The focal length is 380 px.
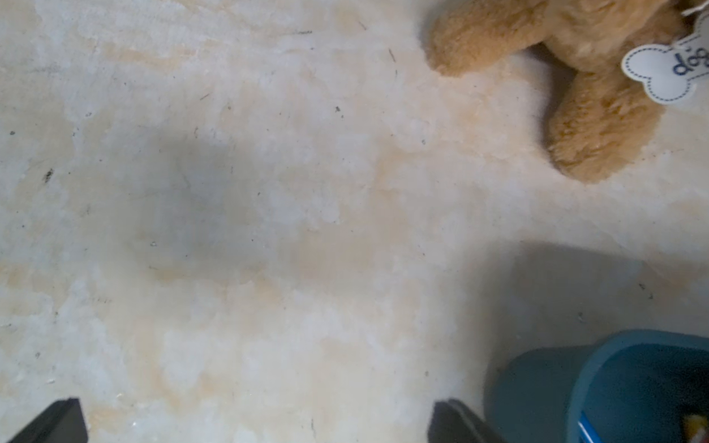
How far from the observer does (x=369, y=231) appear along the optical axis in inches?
9.53

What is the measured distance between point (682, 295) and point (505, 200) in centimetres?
12.8

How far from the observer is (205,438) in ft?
0.604

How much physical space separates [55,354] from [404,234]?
0.205 m

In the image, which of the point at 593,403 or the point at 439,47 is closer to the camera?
the point at 593,403

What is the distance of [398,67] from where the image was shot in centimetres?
28.2

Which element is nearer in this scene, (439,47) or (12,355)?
(12,355)

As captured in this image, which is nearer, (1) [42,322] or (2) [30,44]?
(1) [42,322]

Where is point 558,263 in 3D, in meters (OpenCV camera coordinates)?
(0.124, 0.024, 0.280)

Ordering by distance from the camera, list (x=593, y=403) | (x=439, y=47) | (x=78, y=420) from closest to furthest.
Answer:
(x=78, y=420) < (x=593, y=403) < (x=439, y=47)

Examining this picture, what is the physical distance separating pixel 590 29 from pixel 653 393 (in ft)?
0.676

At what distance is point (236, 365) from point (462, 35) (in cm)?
24.2

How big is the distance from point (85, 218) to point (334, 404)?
16.7cm

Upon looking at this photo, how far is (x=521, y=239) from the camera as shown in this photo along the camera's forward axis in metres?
0.276

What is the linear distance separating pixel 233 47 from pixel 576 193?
25.3 cm

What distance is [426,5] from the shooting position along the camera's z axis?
1.006ft

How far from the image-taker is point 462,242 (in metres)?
0.261

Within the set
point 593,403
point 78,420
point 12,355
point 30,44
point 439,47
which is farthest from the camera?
point 439,47

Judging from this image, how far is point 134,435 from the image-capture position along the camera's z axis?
17.3 centimetres

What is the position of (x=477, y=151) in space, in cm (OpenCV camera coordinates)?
(8.0, -4.5, 28.4)

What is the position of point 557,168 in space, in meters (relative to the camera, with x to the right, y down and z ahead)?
(0.135, -0.036, 0.301)

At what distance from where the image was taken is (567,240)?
0.288 m

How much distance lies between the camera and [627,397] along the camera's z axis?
26.9 centimetres
